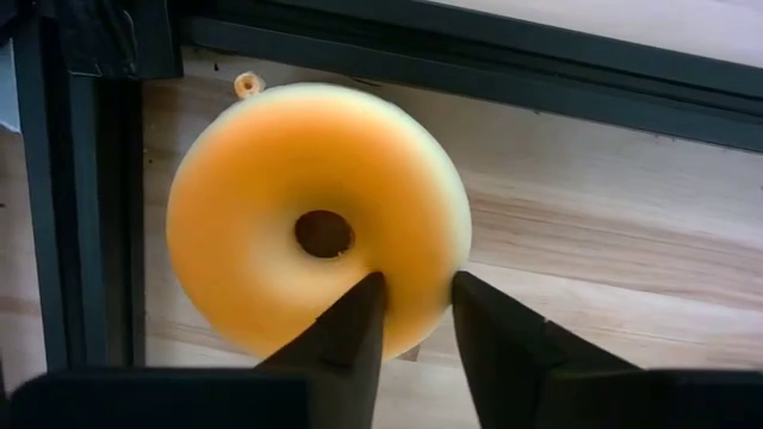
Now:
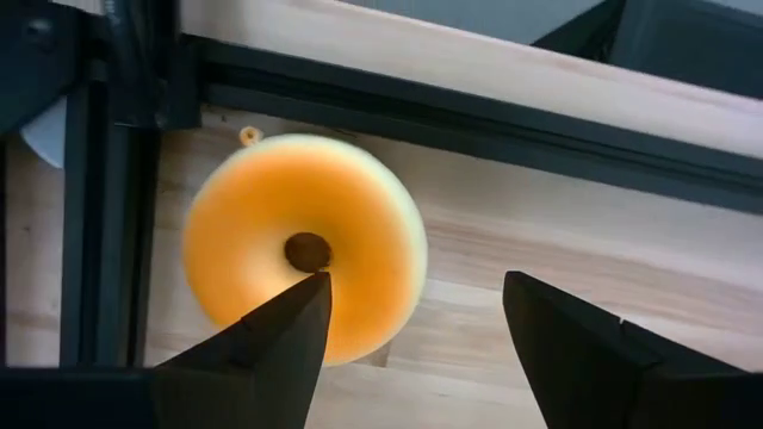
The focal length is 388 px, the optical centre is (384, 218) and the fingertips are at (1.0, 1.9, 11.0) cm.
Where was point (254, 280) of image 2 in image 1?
[261, 269]
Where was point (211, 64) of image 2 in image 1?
out of view
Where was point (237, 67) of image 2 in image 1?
out of view
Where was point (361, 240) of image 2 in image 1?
[389, 218]
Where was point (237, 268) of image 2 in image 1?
[240, 256]
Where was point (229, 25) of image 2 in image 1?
out of view
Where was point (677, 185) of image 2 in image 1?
out of view
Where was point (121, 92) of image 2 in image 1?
[74, 32]
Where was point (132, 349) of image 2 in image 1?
[130, 342]
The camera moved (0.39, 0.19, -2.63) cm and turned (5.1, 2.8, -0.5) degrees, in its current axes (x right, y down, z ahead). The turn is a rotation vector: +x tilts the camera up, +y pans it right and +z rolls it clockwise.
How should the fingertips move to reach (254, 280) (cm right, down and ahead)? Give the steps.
Same point in image 1: (261, 269)
Lens distortion: small
With the camera's turn undone = (261, 269) rotated by (-5.1, -2.8, 0.5) degrees = (237, 305)
Shift in y = 305 - 280 = 25 px
Pixels from centre = 305 - 218 = 87 px
Depth = (focal length * move down - pixels from centre * move ahead) / shift = (388 * 0.19 - 87 * (-2.63)) / 25 = (73.72 - (-228.81)) / 25 = 302.53 / 25 = 12.1 cm
Right of the camera = (x - centre x) * depth / focal length = (254 - 384) * 12.1 / 388 = -4.1 cm
Down from the camera = (y - centre y) * depth / focal length = (280 - 218) * 12.1 / 388 = 1.9 cm
Offset = (right, down, depth) - fingertips = (-4.1, 1.9, 12.1) - (1.0, 1.9, 11.0) = (-5.1, 0.0, 1.1) cm
Would closing now pinch that exact spot? no
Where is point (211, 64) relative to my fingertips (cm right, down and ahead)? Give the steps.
Same point in image 1: out of view, so can't triangulate
Depth by eye: about 11.9 cm
Right of the camera = (x - centre x) * depth / focal length = (211 - 384) * 11.9 / 388 = -5.3 cm
Down from the camera = (y - centre y) * depth / focal length = (64 - 218) * 11.9 / 388 = -4.7 cm
Offset = (right, down, depth) - fingertips = (-5.3, -4.7, 11.9) - (1.0, 1.9, 11.0) = (-6.3, -6.6, 0.9) cm
Would closing now pinch that exact spot? no
